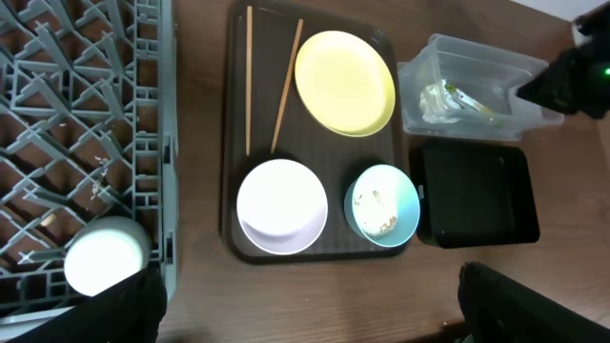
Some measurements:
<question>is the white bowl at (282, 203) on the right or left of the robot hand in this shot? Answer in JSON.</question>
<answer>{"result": "left"}</answer>
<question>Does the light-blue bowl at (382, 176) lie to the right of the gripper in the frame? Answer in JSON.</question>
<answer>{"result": true}</answer>
